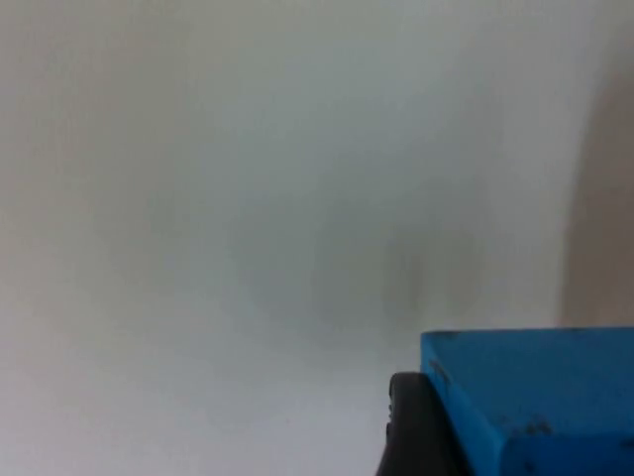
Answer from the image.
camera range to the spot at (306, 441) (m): 0.19
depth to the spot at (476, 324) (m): 0.20
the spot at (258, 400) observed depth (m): 0.19
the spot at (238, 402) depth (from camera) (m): 0.19
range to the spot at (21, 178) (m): 0.17
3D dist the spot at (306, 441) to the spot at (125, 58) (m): 0.13
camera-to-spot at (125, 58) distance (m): 0.17
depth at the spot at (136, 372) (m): 0.18
